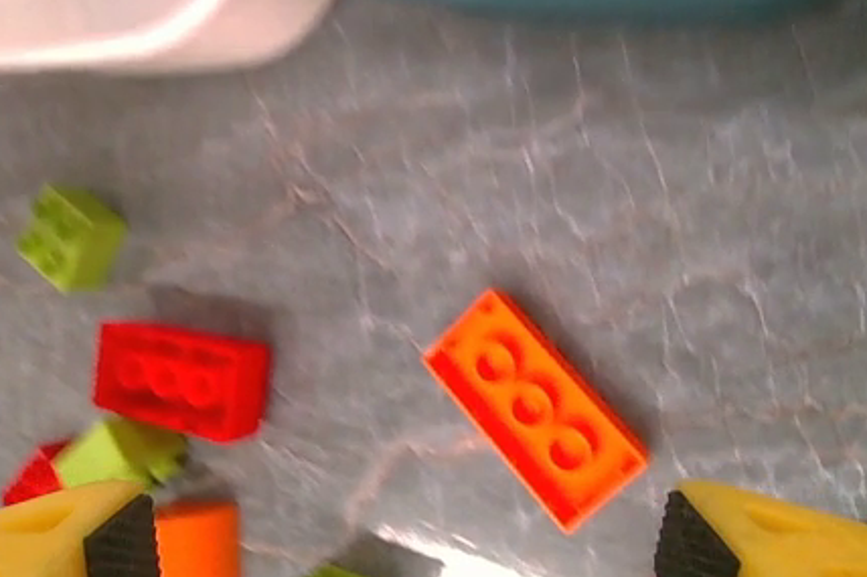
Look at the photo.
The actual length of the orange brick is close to 2.6in.
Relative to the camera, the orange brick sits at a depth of 9.0in.
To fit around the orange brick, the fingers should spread 1.3in.
